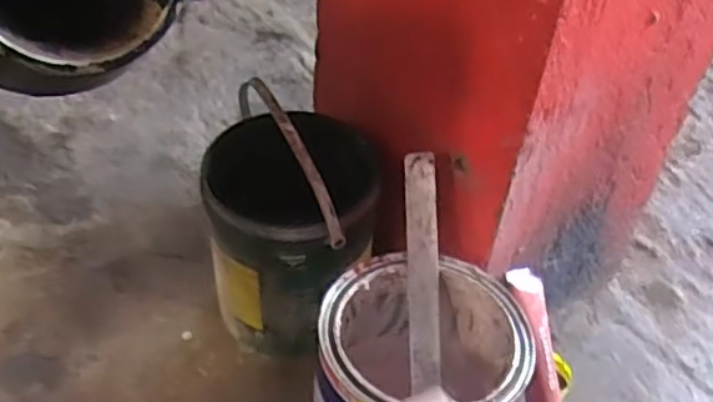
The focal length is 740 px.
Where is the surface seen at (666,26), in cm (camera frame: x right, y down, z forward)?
(25.6, -14.4, 61.1)

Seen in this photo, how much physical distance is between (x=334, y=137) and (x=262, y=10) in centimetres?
64.6

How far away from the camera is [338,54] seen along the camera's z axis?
29.79 inches

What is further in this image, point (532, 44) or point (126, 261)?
point (126, 261)

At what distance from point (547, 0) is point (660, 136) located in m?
0.291

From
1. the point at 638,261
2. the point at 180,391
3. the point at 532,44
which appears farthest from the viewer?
the point at 638,261

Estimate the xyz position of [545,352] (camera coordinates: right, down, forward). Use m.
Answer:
(0.184, 0.148, 0.722)

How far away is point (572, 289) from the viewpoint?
0.851 metres

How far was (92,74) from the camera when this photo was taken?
0.821 feet

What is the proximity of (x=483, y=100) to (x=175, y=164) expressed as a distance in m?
0.540

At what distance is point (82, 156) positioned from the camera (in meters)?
1.016

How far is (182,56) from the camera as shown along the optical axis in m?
1.205

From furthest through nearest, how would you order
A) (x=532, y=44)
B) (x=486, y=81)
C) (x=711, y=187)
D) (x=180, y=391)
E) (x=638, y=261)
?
1. (x=711, y=187)
2. (x=638, y=261)
3. (x=180, y=391)
4. (x=486, y=81)
5. (x=532, y=44)

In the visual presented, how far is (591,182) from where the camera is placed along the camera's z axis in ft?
2.344

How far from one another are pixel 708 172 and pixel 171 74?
0.852 metres

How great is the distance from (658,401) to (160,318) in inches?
21.60

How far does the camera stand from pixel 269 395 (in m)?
0.738

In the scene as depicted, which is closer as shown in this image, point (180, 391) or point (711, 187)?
point (180, 391)

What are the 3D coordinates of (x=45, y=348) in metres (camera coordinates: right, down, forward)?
(-0.330, 0.157, 0.784)

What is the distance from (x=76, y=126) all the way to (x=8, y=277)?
0.288m

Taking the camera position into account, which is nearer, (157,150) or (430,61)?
(430,61)

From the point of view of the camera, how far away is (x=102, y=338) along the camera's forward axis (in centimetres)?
80.1

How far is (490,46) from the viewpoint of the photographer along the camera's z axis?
1.885ft
